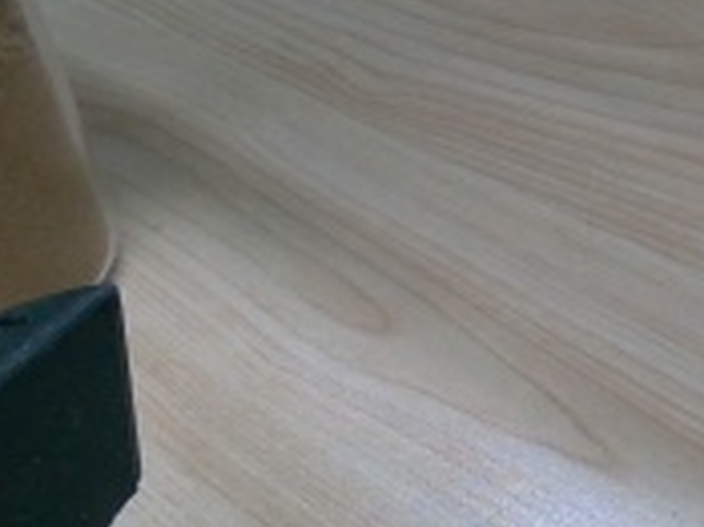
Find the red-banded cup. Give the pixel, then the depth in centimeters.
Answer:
I'd need a view that shows the red-banded cup, and this one doesn't.
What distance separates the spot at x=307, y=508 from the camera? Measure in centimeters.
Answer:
Approximately 14.5 cm
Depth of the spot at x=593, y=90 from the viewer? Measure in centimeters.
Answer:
Approximately 22.2 cm
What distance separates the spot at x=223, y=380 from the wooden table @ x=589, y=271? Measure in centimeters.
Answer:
Approximately 7.5 cm
